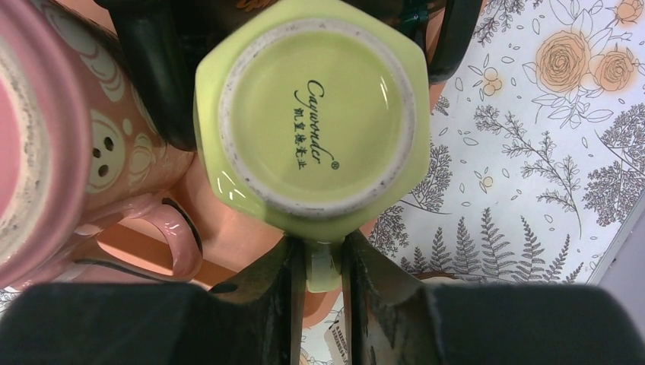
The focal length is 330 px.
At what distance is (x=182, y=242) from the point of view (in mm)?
179

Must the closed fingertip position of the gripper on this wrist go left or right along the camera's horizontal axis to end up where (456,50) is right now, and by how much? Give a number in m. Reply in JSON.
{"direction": "right", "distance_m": 0.054}

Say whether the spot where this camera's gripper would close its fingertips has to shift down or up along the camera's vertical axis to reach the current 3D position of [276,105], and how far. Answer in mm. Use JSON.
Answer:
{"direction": "up", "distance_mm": 41}

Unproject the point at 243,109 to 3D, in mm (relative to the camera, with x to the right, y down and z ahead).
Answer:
(-23, -21, 91)

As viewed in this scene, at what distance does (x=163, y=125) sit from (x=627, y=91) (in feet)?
0.97

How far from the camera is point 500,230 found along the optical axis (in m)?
0.24

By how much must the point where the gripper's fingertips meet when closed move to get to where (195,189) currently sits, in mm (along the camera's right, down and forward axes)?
(-74, -16, 40)

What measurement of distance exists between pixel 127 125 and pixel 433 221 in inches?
7.65

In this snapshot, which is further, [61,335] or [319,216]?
[319,216]

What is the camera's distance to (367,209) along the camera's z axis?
10.0cm

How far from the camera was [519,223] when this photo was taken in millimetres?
238

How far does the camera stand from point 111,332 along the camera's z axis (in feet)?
0.10

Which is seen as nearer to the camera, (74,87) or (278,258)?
(74,87)

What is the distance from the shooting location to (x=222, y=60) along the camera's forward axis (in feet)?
0.29

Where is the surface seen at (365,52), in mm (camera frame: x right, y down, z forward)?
(11, -36, 89)

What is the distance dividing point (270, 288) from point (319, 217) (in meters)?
0.03

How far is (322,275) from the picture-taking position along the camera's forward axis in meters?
0.14

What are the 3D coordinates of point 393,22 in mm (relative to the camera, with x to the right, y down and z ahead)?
(34, -81, 162)

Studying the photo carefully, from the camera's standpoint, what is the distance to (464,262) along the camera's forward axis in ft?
0.78

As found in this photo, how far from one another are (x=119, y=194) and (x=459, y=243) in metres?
0.21

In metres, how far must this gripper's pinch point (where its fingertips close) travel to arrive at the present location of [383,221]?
0.09

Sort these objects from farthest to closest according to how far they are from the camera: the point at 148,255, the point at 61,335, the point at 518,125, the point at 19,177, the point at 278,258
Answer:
the point at 518,125, the point at 148,255, the point at 278,258, the point at 19,177, the point at 61,335

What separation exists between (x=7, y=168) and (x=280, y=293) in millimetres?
65

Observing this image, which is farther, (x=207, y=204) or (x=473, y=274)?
(x=473, y=274)

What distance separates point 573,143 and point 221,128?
0.25 meters

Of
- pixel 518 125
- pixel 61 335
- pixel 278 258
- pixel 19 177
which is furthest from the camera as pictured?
pixel 518 125

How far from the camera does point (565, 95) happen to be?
223 millimetres
